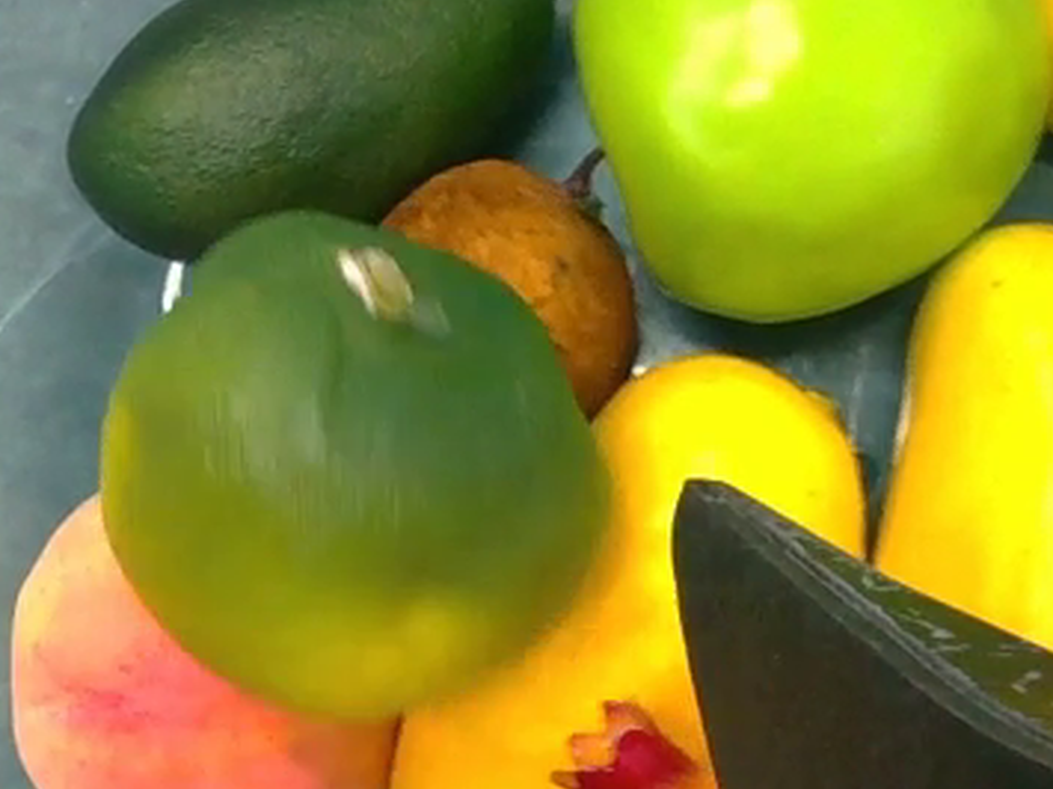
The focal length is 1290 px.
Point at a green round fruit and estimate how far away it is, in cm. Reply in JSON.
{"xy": [354, 484], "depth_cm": 16.5}
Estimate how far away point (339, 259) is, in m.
0.179
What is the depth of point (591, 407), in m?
0.222
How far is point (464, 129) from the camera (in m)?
0.241
